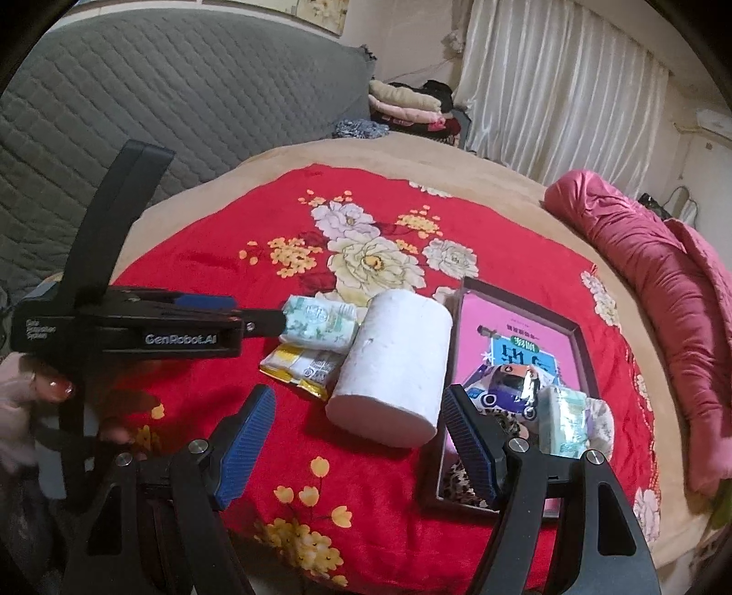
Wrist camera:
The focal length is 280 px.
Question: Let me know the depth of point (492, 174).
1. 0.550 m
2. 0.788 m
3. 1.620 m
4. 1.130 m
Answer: 4

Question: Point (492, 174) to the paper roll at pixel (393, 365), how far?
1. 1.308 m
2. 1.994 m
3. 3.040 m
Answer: 1

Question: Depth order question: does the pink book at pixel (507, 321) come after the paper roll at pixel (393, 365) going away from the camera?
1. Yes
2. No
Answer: 1

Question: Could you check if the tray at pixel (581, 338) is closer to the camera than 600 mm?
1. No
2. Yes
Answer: 2

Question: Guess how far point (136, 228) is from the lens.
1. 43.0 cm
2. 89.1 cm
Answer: 1

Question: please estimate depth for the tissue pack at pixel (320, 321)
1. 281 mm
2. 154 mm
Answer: 1

